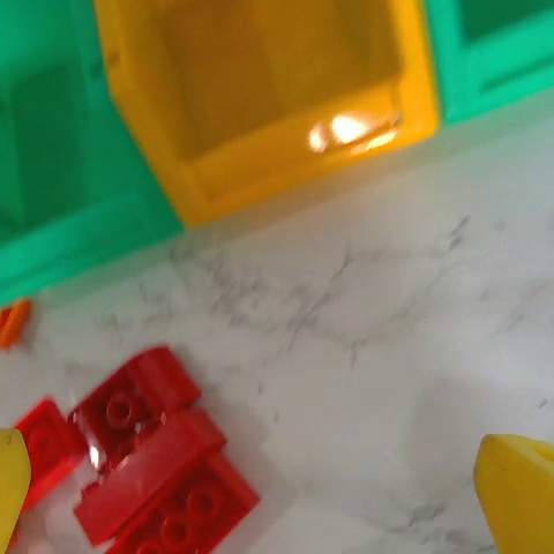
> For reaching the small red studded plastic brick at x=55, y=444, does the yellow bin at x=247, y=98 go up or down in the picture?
Down.
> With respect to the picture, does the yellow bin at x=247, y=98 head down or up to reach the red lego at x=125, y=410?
Down.
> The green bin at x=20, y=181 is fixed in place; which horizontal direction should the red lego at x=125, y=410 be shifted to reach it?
Left.
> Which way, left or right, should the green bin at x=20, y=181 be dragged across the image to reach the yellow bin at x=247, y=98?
Right.
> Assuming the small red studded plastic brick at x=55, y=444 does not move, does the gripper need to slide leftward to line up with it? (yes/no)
Yes.
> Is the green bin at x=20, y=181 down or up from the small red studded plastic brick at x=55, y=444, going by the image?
Up.
